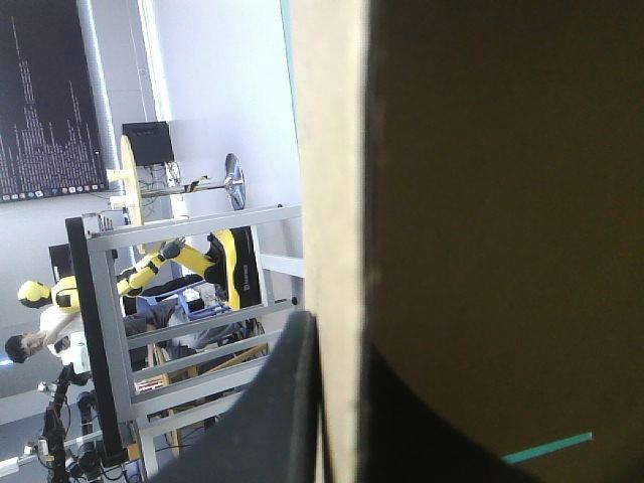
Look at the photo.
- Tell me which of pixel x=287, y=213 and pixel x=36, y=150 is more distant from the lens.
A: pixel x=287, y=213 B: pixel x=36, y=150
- B
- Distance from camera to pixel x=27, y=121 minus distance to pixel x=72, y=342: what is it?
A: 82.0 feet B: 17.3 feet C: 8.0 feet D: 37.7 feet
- C
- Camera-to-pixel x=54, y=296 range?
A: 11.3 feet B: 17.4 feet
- A
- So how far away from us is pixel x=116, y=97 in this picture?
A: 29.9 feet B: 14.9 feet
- B
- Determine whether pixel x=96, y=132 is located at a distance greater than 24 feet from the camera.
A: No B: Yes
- A
